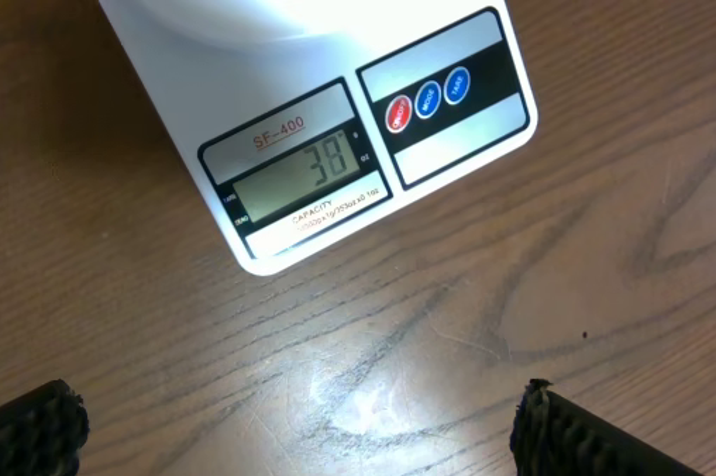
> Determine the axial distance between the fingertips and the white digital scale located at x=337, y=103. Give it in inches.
Still 4.9 in.
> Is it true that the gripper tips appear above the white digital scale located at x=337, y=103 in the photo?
No.
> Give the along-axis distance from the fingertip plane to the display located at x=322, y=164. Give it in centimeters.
The display located at x=322, y=164: 11.8 cm.
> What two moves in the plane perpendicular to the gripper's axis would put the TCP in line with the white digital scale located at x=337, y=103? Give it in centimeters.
Move 1.4 cm right and 4.5 cm up.
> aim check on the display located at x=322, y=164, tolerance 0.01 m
No
